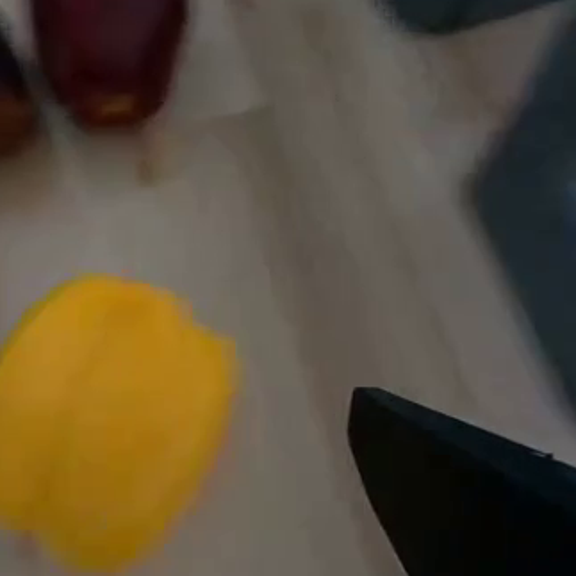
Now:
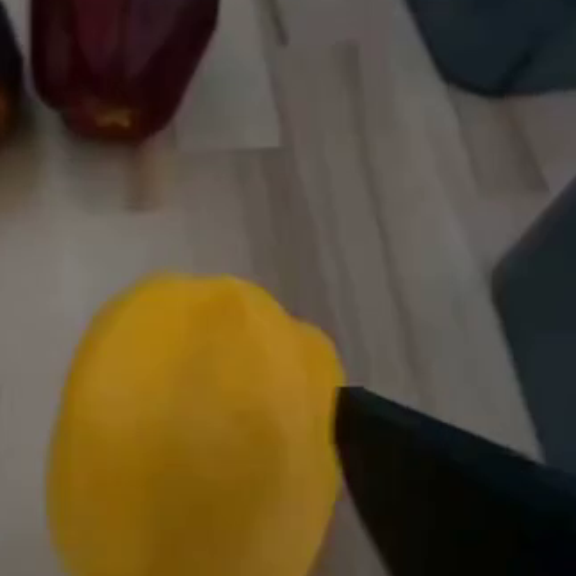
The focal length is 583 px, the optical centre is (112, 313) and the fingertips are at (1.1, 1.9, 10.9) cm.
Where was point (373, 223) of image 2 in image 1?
[354, 163]
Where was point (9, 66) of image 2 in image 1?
[19, 74]
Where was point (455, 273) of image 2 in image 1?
[432, 196]
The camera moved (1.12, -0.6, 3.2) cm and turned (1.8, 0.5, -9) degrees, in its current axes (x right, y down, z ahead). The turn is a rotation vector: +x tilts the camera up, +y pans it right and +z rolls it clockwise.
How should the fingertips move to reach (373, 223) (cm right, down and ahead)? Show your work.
In image 1: (354, 163)
Lens distortion: small
Without the rotation = (354, 163) rotated by (-1.8, -0.5, 9) degrees = (365, 222)
Parallax in x = 365 - 373 = -8 px, too small to triangulate
Depth by eye ~ 21.2 cm
Right of the camera = (x - centre x) * depth / focal length = (373 - 112) * 21.2 / 583 = 9.5 cm
Down from the camera = (y - centre y) * depth / focal length = (223 - 313) * 21.2 / 583 = -3.3 cm
Offset = (right, down, depth) - fingertips = (9.5, -3.3, 21.2) - (1.1, 1.9, 10.9) = (8.4, -5.2, 10.3) cm
Would the fingertips close on that exact spot? no
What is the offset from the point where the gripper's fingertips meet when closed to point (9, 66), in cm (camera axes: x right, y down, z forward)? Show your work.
In image 1: (19, 74)
Lens distortion: small
Without the rotation = (19, 74) rotated by (-1.8, -0.5, 9) degrees = (52, 83)
Parallax in x = 52 - 9 = 43 px
Pixels from centre = 52 - 112 = -60 px
Depth = (focal length * move right - pixels from centre * move ahead) / parallax = (583 * 1.12 - (-60) * 3.2) / 43 = (652.96 - (-192)) / 43 = 844.96 / 43 = 19.7 cm
Right of the camera = (x - centre x) * depth / focal length = (9 - 112) * 19.7 / 583 = -3.5 cm
Down from the camera = (y - centre y) * depth / focal length = (66 - 313) * 19.7 / 583 = -8.3 cm
Offset = (right, down, depth) - fingertips = (-3.5, -8.3, 19.7) - (1.1, 1.9, 10.9) = (-4.6, -10.2, 8.8) cm
Would the fingertips close on that exact spot? no
